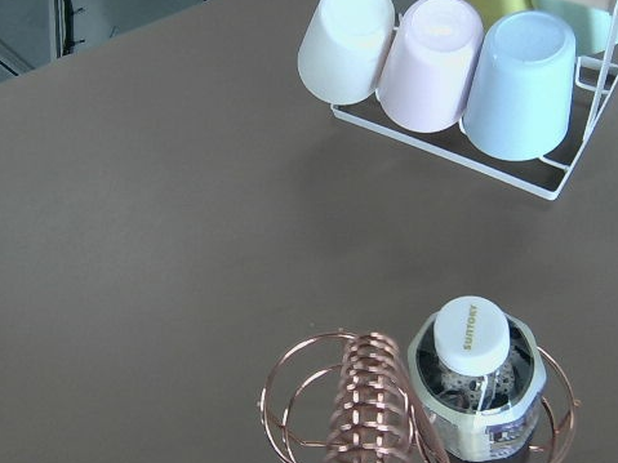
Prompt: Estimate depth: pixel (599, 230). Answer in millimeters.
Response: 511 mm

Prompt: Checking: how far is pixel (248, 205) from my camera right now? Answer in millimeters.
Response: 613 mm

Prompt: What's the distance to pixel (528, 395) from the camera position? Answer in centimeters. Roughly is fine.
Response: 37 cm

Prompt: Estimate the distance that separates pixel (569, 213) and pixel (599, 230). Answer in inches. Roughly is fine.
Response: 1 in

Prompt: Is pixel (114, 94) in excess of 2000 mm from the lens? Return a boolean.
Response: False

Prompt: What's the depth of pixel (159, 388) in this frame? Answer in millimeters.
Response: 580 mm

